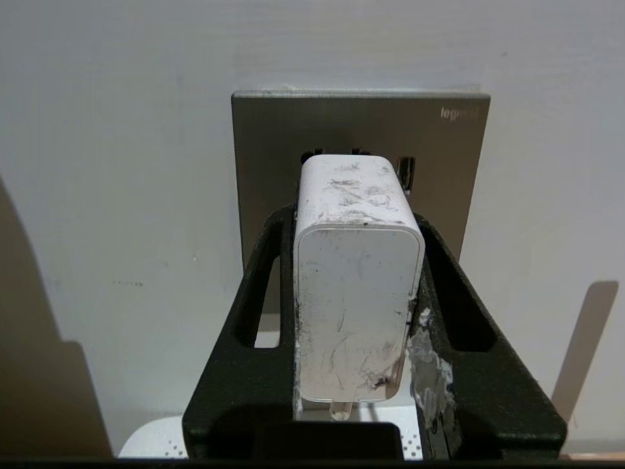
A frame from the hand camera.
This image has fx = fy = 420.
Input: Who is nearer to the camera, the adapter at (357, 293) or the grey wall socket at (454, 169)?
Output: the adapter
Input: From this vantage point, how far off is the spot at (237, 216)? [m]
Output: approx. 0.175m
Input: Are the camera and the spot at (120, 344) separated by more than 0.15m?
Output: yes
